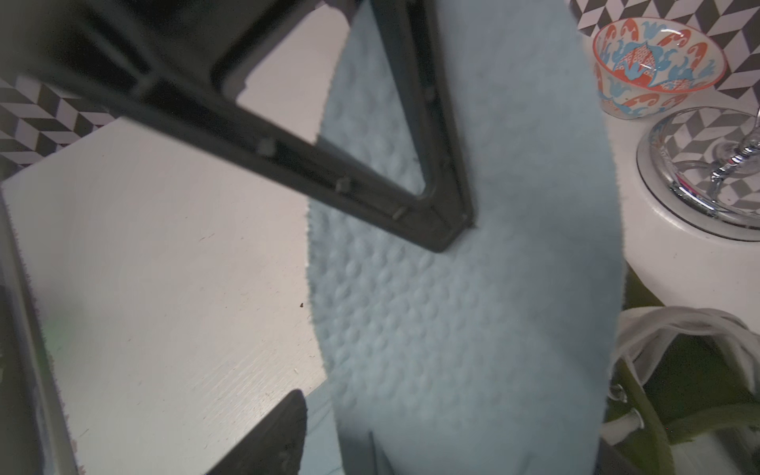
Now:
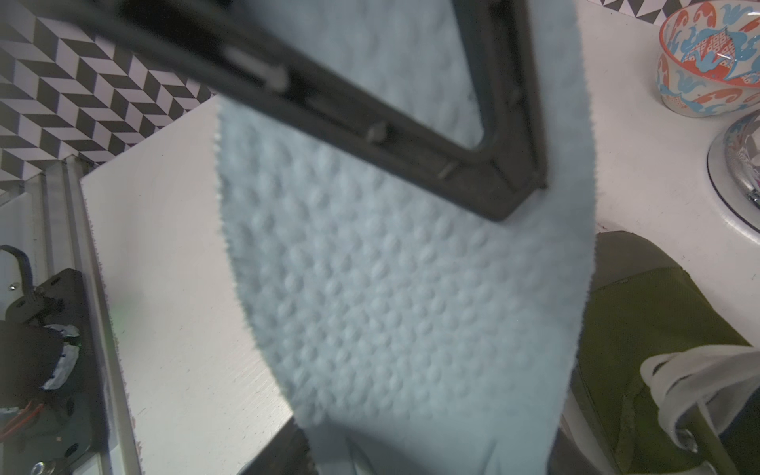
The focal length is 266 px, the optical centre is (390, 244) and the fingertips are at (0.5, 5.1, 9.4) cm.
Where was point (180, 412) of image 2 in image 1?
[130, 428]
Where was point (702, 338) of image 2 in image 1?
[632, 306]
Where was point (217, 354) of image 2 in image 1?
[173, 364]
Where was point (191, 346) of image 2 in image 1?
[142, 357]
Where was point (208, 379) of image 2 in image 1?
[163, 390]
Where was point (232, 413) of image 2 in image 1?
[192, 423]
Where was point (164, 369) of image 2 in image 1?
[109, 385]
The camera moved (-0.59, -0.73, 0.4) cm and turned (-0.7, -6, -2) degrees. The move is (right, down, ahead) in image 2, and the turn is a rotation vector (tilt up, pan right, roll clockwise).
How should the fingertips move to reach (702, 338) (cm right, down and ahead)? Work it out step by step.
Match in image 1: (632, 306)
Lens distortion: small, but non-square pixels can throw off triangulation
Depth ≈ 13.8 cm
Right of the camera ≈ 16.2 cm
Down from the camera ≈ 4.5 cm
Offset = (right, down, depth) − fingertips = (16.2, 4.5, 13.8) − (0.5, 5.1, 9.4) = (15.7, -0.6, 4.4) cm
Is that point where the fingertips would close? no
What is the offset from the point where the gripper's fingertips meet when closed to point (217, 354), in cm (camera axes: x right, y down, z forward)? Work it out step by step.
Match in image 1: (173, 364)
Lens distortion: small
With the camera's turn undone = (173, 364) rotated by (0.7, 6, 2) degrees = (213, 345)
Parallax in y = 345 − 354 = -9 px, too small to triangulate
Depth ≈ 23.6 cm
Right of the camera ≈ -15.4 cm
Down from the camera ≈ 9.2 cm
Offset = (right, down, depth) − fingertips = (-15.4, 9.2, 23.6) − (0.5, 5.1, 9.4) = (-15.9, 4.1, 14.2) cm
Is that point where the fingertips would close? no
